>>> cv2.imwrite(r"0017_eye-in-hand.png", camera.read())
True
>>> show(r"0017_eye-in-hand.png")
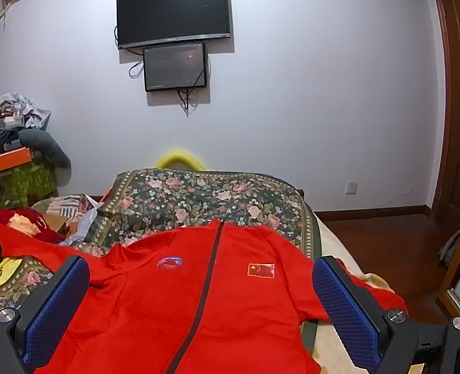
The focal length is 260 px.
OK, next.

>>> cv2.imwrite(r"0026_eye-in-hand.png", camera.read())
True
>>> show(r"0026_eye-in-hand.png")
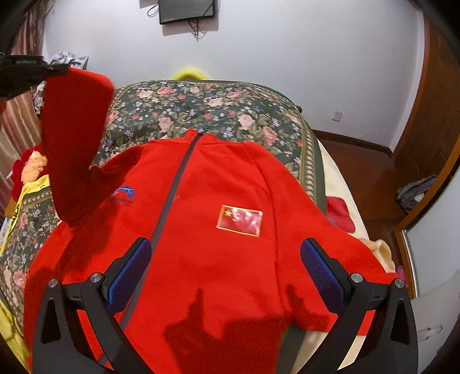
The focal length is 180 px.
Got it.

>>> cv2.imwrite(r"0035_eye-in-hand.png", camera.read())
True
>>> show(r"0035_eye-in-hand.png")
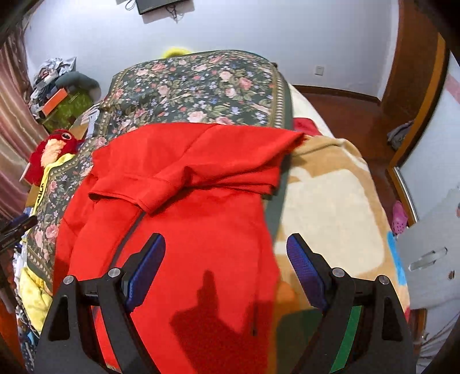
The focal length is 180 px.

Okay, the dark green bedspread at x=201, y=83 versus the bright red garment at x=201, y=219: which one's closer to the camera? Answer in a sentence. In the comparison between the dark green bedspread at x=201, y=83 and the bright red garment at x=201, y=219, the closer to the camera is the bright red garment.
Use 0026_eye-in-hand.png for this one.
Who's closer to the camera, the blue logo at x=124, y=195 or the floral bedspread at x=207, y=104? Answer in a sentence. Between the floral bedspread at x=207, y=104 and the blue logo at x=124, y=195, the nearer to the camera turns out to be the blue logo.
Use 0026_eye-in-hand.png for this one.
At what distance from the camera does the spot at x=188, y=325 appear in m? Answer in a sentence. The estimated depth of the spot at x=188, y=325 from the camera is 0.15 meters.
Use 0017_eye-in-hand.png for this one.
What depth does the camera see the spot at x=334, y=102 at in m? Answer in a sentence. The range from the camera to the spot at x=334, y=102 is 1.60 meters.
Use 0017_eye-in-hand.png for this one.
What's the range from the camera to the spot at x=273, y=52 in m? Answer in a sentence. The distance from the camera to the spot at x=273, y=52 is 1.49 meters.
